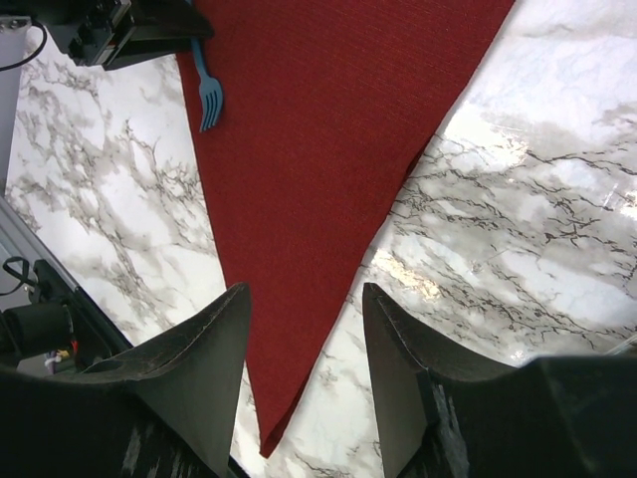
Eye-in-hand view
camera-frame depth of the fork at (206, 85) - 33 centimetres
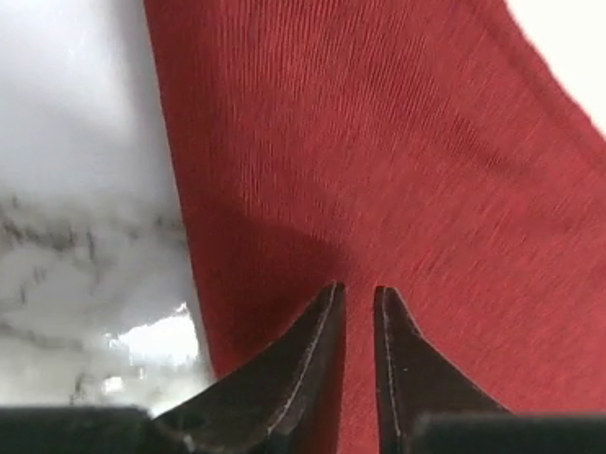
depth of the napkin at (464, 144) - 16 centimetres
